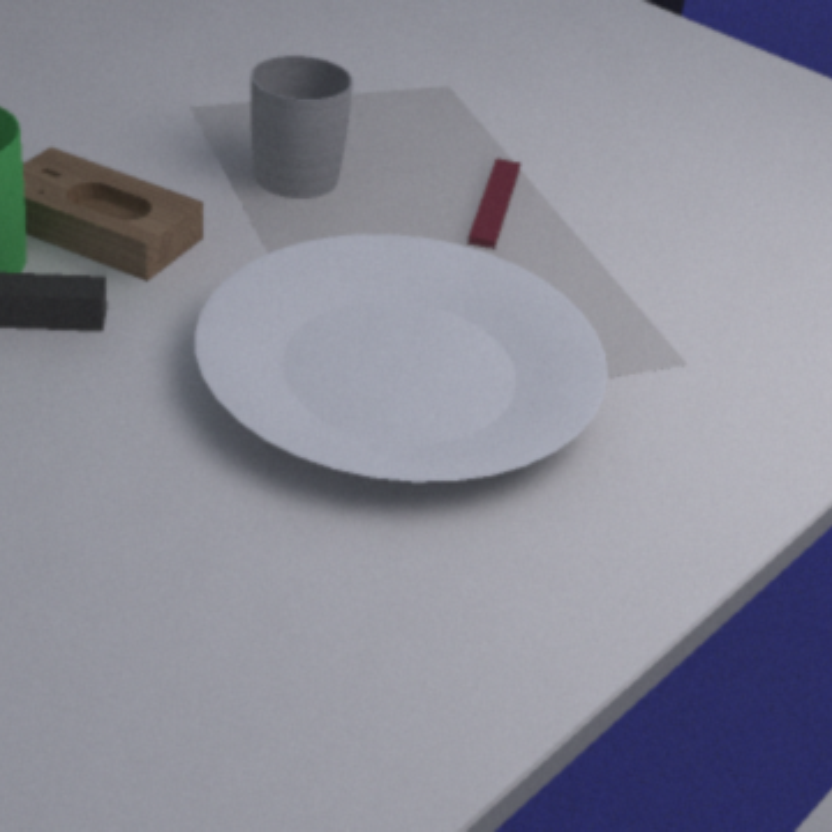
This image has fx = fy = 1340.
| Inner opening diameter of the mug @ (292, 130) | 7.2 centimetres |
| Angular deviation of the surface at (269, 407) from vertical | 69 degrees |
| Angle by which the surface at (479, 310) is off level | 17 degrees |
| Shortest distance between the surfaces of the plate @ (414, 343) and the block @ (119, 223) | 6.1 centimetres |
